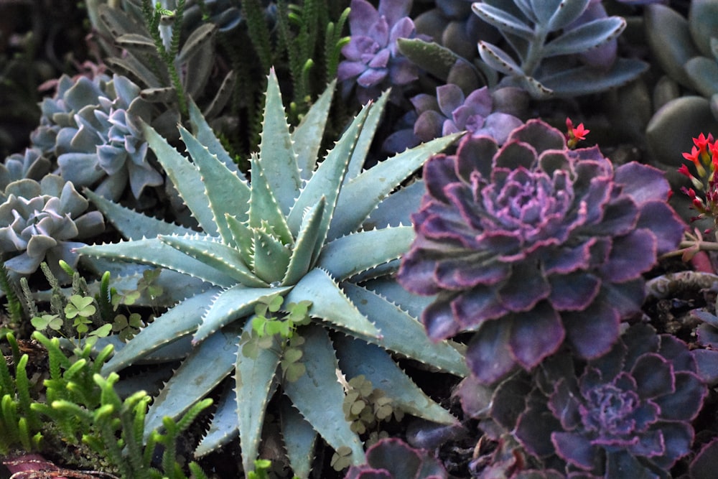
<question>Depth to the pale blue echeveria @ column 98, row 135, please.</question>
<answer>32.8 inches from the camera.</answer>
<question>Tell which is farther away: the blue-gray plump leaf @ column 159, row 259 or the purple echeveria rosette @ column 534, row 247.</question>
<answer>The farther one is the blue-gray plump leaf.</answer>
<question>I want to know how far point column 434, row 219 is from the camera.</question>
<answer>That's 22.7 inches.</answer>
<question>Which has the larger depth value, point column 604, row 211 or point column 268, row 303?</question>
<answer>That would be point column 268, row 303.</answer>
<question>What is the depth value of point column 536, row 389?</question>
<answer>It's about 23.8 inches away.</answer>
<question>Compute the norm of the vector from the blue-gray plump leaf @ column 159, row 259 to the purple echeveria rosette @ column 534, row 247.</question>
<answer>Somewhere around 11.1 inches.</answer>
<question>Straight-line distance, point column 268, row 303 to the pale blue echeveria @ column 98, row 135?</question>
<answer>It comes to 9.9 inches.</answer>
